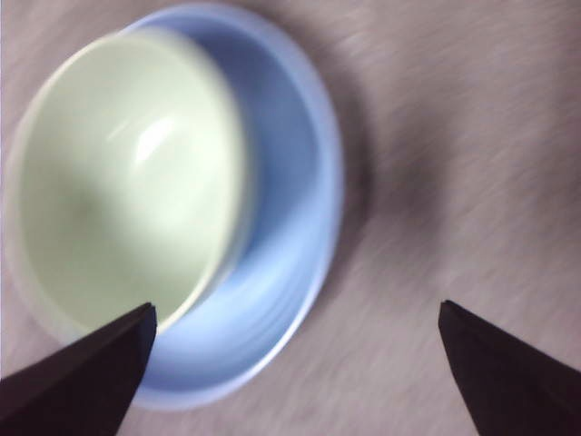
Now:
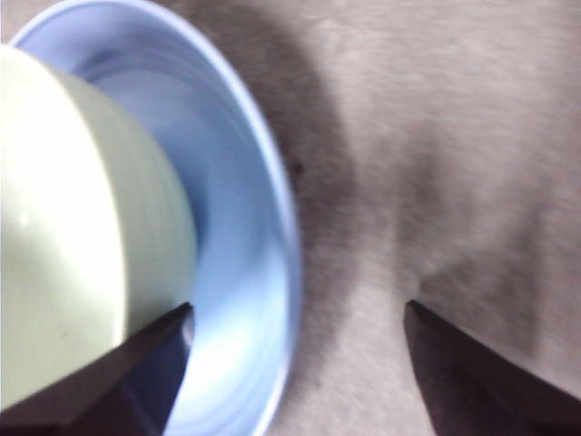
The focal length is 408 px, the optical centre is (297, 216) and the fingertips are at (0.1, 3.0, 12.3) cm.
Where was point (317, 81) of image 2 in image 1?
[345, 74]
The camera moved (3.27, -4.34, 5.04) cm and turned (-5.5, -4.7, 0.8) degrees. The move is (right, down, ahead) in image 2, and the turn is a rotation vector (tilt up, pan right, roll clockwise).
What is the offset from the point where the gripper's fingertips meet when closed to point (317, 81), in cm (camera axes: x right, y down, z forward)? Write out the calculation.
Same point in image 1: (345, 74)
Lens distortion: small
Corrected for the turn = (345, 74) rotated by (5.5, 4.7, -0.8) degrees = (380, 25)
Disparity in x = 380 - 317 = 63 px
Pixels from centre = 380 - 297 = 83 px
Depth = (focal length * move right - pixels from centre * move ahead) / disparity = (408 * 3.27 - 83 * 5.04) / 63 = (1334.16 - 418.32) / 63 = 915.84 / 63 = 14.5 cm
Right of the camera = (x - centre x) * depth / focal length = (317 - 297) * 14.5 / 408 = 0.7 cm
Down from the camera = (y - centre y) * depth / focal length = (81 - 216) * 14.5 / 408 = -4.8 cm
Offset = (right, down, depth) - fingertips = (0.7, -4.8, 14.5) - (0.1, 3.0, 12.3) = (0.6, -7.8, 2.2) cm
Between the fingers? no
